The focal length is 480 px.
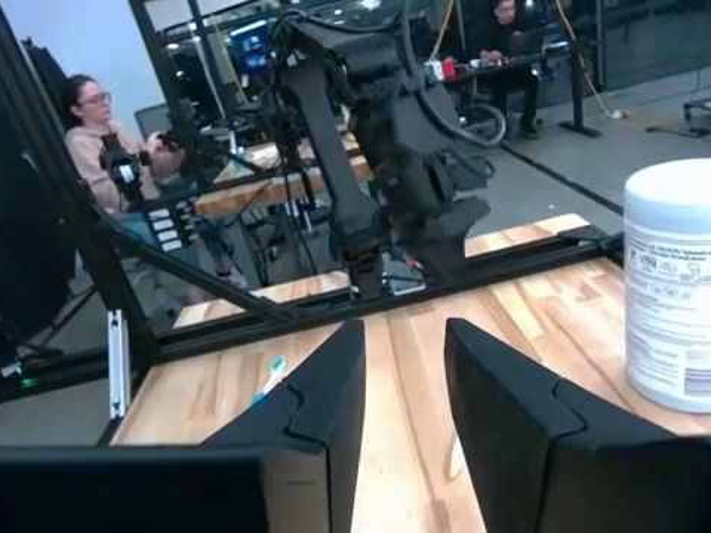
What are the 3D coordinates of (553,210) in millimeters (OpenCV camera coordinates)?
(1176, -330, 2815)

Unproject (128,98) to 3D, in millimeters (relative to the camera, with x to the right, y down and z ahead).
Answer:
(-1766, -1308, 3746)

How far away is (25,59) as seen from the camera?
23.46 inches

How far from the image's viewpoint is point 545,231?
84.4 centimetres

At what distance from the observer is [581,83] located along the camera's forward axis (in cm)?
418.1

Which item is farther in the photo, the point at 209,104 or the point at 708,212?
the point at 209,104

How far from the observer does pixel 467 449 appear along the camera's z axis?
91mm

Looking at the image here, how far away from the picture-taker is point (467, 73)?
3.852 m

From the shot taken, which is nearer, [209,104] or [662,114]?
[209,104]

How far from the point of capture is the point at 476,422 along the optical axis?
8.6 centimetres

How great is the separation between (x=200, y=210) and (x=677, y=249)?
1590mm

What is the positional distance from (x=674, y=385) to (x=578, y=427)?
464 mm

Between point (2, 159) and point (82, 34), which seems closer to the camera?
point (2, 159)

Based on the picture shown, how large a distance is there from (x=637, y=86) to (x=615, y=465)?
19.193 ft

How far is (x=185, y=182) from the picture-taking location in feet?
6.218

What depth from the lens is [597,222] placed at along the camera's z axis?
8.323 feet

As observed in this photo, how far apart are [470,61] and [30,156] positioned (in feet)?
13.007

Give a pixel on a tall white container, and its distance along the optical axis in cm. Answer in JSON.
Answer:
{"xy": [698, 282], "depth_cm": 37.8}
